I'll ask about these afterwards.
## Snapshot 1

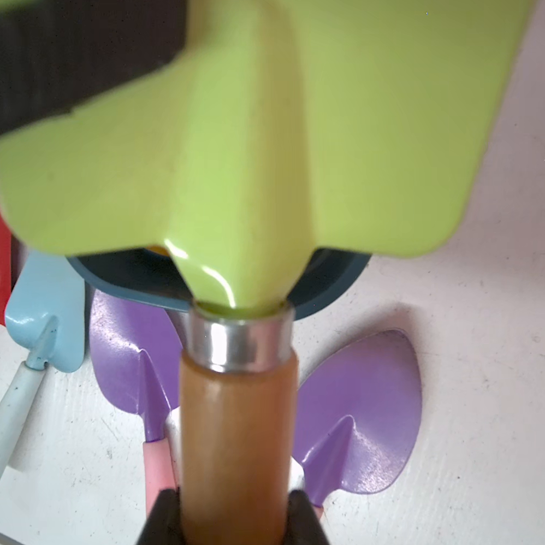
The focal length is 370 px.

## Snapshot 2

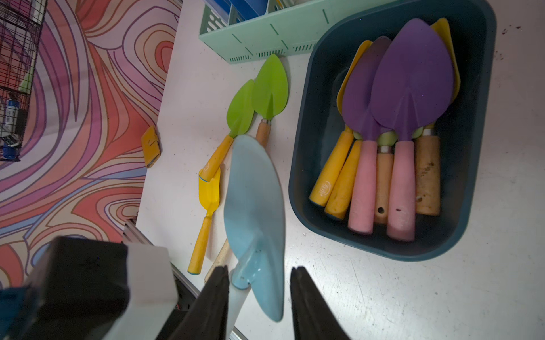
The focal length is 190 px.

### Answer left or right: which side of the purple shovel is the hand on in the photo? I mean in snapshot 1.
left

